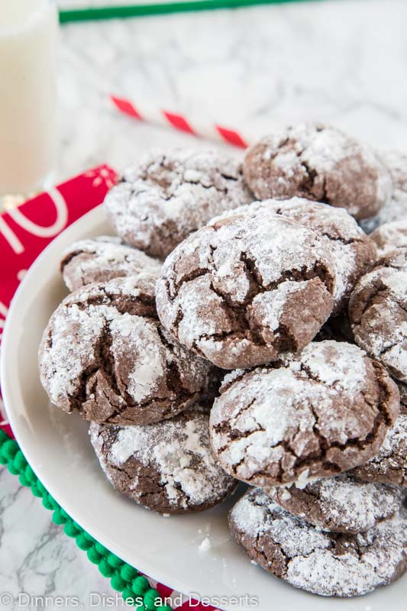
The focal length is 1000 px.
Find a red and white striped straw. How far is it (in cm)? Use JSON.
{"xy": [181, 123], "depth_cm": 45.0}
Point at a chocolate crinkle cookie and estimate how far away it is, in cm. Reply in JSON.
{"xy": [303, 416], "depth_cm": 25.4}
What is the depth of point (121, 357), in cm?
27.6
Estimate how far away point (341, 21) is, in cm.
55.8
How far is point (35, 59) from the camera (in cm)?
38.9
